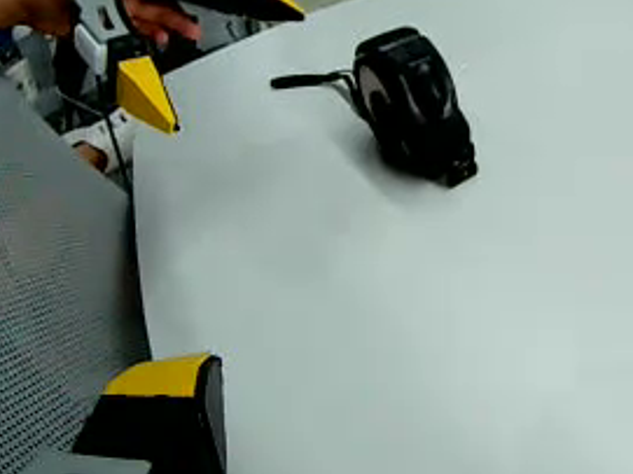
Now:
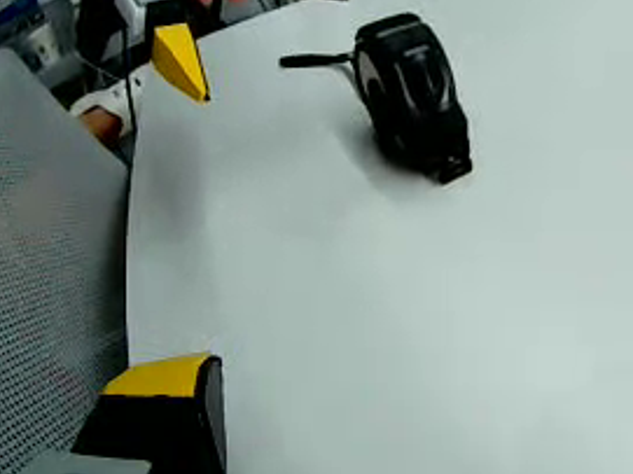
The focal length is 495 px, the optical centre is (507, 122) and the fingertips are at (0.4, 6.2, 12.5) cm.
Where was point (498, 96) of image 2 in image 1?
[492, 103]
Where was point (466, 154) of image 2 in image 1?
[471, 158]
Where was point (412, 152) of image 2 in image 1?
[417, 159]
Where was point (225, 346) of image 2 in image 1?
[227, 352]
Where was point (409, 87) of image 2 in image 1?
[415, 96]
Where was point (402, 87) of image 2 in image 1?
[408, 96]
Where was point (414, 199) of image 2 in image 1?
[420, 204]
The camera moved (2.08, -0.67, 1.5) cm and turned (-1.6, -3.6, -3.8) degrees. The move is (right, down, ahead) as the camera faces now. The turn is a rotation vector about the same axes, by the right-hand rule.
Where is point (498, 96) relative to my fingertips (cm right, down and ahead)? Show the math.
Same point in image 1: (492, 103)
Lens distortion: small
Corrected for the turn = (492, 103) rotated by (1.6, 3.6, 3.8) degrees = (525, 89)
Disparity in x = 525 - 498 = 27 px
Pixels from centre = 525 - 507 = 18 px
Depth = (focal length · move right - pixels from centre · move ahead) / disparity = (495 · 2.08 - 18 · 1.5) / 27 = (1029.6 - 27) / 27 = 1002.6 / 27 = 37.1 cm
Right of the camera = (x - centre x) · depth / focal length = (498 - 507) · 37.1 / 495 = -0.7 cm
Down from the camera = (y - centre y) · depth / focal length = (96 - 122) · 37.1 / 495 = -1.9 cm
Offset = (right, down, depth) - fingertips = (-0.7, -1.9, 37.1) - (0.4, 6.2, 12.5) = (-1.1, -8.1, 24.6) cm
Between the fingers? no
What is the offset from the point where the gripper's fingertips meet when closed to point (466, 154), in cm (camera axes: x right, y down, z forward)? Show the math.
Same point in image 1: (471, 158)
Lens distortion: small
Corrected for the turn = (471, 158) rotated by (1.6, 3.6, 3.8) degrees = (500, 143)
Disparity in x = 500 - 466 = 34 px
Pixels from centre = 500 - 507 = -7 px
Depth = (focal length · move right - pixels from centre · move ahead) / disparity = (495 · 2.08 - (-7) · 1.5) / 34 = (1029.6 - (-10.5)) / 34 = 1040.1 / 34 = 30.6 cm
Right of the camera = (x - centre x) · depth / focal length = (466 - 507) · 30.6 / 495 = -2.5 cm
Down from the camera = (y - centre y) · depth / focal length = (154 - 122) · 30.6 / 495 = 2.0 cm
Offset = (right, down, depth) - fingertips = (-2.5, 2.0, 30.6) - (0.4, 6.2, 12.5) = (-2.9, -4.2, 18.1) cm
Between the fingers? no
